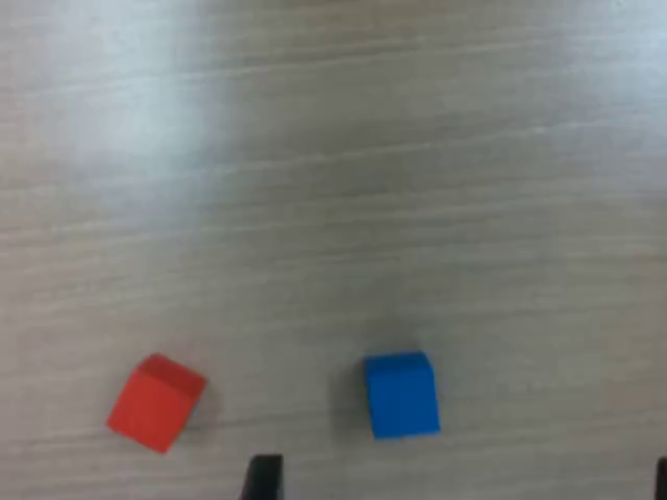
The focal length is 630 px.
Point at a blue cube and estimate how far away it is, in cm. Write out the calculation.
Location: (399, 379)
Endpoints: (397, 354), (407, 435)
Span in the image = √((407 - 397)² + (435 - 354)²) = 82 px
True span ≈ 3.2 cm
Depth = focal length × true span / span in the image = 630 × 3.2 / 82 = 24.6 cm
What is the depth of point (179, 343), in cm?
26.5
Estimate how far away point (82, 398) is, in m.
0.268
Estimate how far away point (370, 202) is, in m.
0.260
